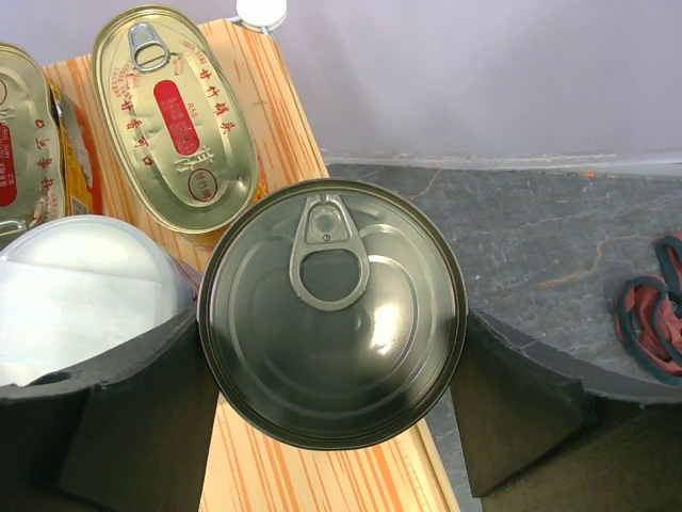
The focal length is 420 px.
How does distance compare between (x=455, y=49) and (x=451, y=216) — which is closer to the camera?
(x=455, y=49)

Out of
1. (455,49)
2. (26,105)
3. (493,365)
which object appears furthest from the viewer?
(455,49)

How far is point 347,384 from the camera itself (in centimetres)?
11.4

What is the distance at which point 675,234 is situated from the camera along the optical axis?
0.54 metres

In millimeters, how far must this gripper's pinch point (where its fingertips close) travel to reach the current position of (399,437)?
109

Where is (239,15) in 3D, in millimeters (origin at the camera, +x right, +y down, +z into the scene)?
(-71, -169, 288)

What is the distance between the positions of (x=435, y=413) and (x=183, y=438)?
0.45 meters

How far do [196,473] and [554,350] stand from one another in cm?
9.5

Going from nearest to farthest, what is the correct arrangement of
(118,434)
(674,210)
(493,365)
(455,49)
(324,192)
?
(118,434) → (493,365) → (324,192) → (455,49) → (674,210)

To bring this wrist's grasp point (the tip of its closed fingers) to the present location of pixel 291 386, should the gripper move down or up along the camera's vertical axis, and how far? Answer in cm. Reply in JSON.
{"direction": "down", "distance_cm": 1.9}

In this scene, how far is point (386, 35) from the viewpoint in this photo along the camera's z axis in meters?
0.40

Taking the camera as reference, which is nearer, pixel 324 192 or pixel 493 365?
pixel 493 365

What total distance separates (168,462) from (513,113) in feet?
1.73

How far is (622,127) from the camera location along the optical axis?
0.53 m

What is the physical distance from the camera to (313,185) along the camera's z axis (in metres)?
0.12

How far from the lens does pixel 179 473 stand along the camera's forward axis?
98 millimetres

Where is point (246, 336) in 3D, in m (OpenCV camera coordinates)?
(-0.026, 0.022, 0.115)

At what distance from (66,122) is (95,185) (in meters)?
0.04

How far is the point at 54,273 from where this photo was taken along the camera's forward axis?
0.12 m

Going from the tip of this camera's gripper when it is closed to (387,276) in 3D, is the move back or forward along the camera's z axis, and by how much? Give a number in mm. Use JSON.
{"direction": "back", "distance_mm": 30}

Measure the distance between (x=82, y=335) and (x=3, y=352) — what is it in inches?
0.93

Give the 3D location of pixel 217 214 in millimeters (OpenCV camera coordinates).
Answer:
(-63, -22, 213)

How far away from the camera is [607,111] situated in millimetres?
499

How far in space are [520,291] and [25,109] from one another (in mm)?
530

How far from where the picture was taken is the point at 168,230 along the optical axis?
0.25 meters

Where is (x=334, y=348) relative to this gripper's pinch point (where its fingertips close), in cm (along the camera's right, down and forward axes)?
(0.0, 0.8, -3.4)

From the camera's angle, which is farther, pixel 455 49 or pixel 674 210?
pixel 674 210
